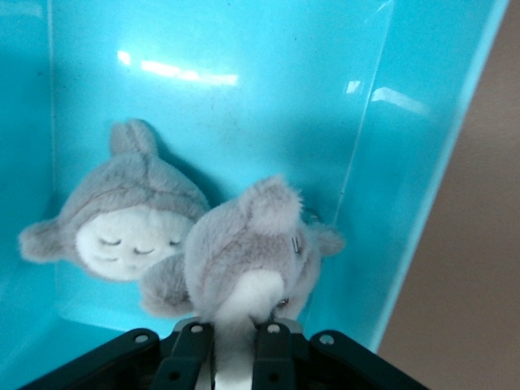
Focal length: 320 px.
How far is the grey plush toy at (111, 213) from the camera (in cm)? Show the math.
Actual size ≈ 6.4 cm
Edge pixels: (79, 185), (164, 259)
Apparent size = √((164 − 79)² + (259 − 185)²) = 113 px
Depth = focal length × actual size ÷ apparent size = 320 × 6.4 ÷ 113 = 18.1 cm
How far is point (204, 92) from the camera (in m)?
0.22
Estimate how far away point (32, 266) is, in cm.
23.8
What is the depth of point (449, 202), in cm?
23.6
